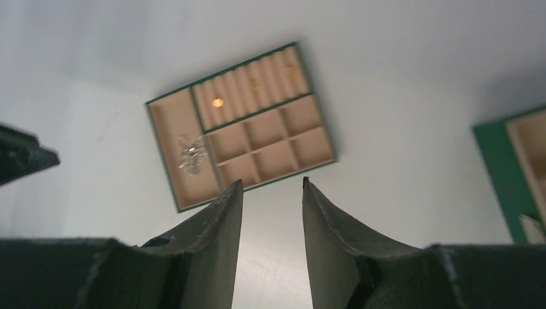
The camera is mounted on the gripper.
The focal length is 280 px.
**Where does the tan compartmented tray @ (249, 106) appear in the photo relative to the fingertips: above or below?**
above

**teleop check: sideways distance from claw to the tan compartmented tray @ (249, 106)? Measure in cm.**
left: 3.0 centimeters

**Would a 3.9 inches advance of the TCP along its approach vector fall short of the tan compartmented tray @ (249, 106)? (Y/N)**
Y

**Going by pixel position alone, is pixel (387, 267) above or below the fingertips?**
below

